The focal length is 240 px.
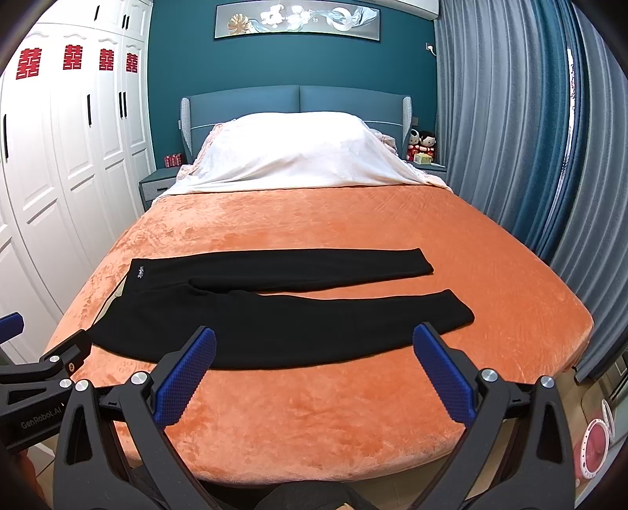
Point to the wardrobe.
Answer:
(59, 156)

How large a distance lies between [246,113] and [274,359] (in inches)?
72.92

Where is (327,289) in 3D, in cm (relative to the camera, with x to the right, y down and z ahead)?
(3.2, 8.1, 57.5)

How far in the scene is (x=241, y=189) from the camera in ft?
3.86

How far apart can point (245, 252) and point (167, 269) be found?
0.783 ft

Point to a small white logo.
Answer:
(141, 271)

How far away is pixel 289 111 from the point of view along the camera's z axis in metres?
1.67

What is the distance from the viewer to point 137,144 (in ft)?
5.07

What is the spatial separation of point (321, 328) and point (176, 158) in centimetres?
218.1

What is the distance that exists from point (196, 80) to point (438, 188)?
6.960 ft

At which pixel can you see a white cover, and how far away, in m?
(298, 153), 1.182 m

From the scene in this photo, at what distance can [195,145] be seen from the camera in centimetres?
167.4

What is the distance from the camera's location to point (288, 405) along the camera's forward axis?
0.33 m

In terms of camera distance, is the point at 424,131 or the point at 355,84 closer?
the point at 355,84

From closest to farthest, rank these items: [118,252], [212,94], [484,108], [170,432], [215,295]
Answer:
1. [170,432]
2. [215,295]
3. [118,252]
4. [484,108]
5. [212,94]

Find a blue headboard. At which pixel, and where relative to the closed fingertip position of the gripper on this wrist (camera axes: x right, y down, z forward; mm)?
(294, 100), offset (-152, -1281, 1523)

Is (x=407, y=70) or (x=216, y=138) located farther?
(x=407, y=70)

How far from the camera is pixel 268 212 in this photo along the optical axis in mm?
948

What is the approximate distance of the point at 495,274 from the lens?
2.006 feet

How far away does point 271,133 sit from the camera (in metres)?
1.24

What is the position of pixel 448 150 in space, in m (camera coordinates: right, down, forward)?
(1.243, -0.964, 1.833)
